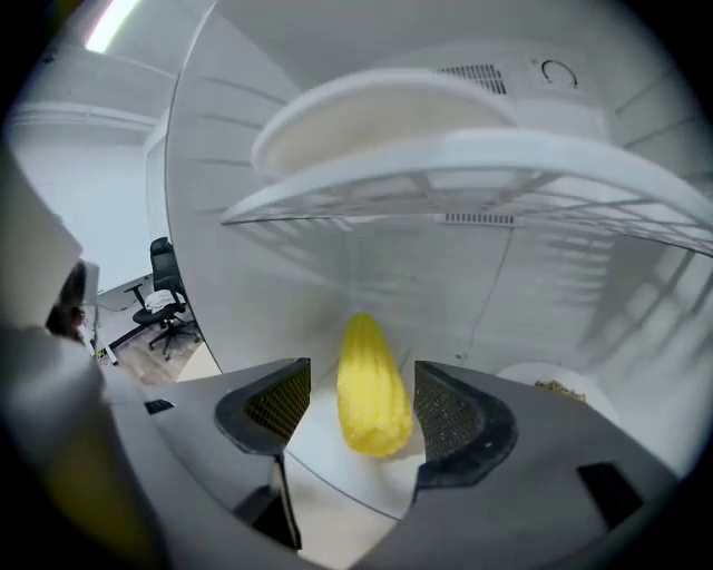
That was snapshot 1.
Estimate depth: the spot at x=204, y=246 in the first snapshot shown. 9.7 centimeters
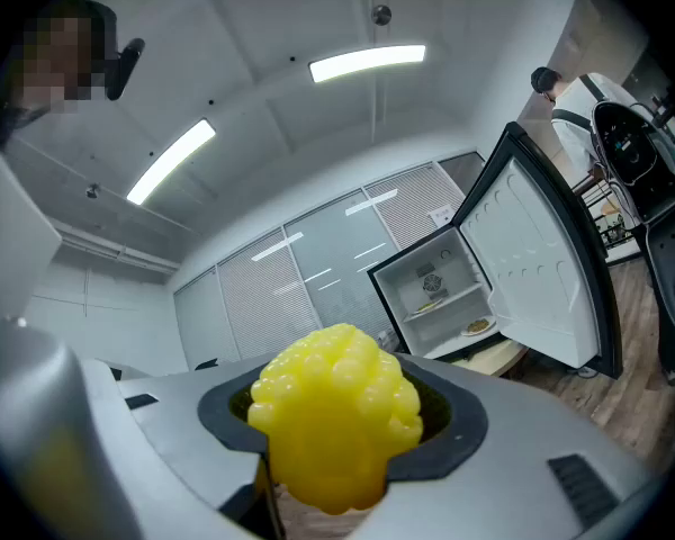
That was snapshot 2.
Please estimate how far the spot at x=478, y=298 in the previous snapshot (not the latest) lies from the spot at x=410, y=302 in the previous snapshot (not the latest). 8.3 centimeters
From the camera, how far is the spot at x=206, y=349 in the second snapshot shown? 188.8 centimeters
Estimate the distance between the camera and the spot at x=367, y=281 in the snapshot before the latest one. 23.9 centimeters
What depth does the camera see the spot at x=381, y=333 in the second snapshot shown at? 97.5 centimeters
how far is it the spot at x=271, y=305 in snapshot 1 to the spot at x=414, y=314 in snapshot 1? 17.2 centimeters
